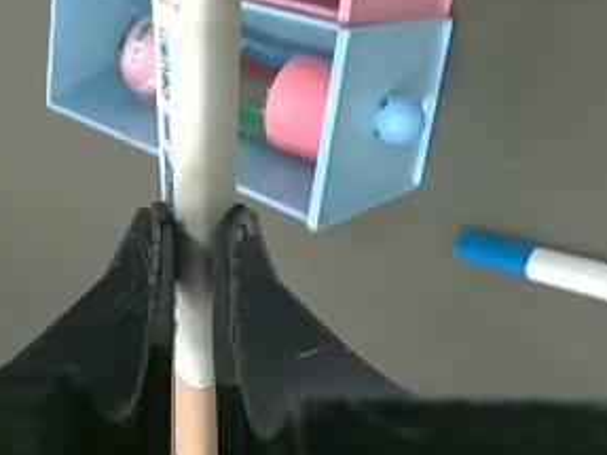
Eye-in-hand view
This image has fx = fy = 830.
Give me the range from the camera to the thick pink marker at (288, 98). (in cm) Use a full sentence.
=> The picture puts the thick pink marker at (288, 98) at a depth of 33.6 cm.
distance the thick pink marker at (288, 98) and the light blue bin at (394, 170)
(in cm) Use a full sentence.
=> The light blue bin at (394, 170) lies at a distance from the thick pink marker at (288, 98) of about 5.1 cm.
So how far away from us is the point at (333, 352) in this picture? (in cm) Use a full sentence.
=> Along the camera's viewing axis, the point at (333, 352) is 8.7 cm out.
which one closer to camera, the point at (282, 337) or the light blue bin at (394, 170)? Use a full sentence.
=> The nearer to the camera, of the point at (282, 337) and the light blue bin at (394, 170), is the point at (282, 337).
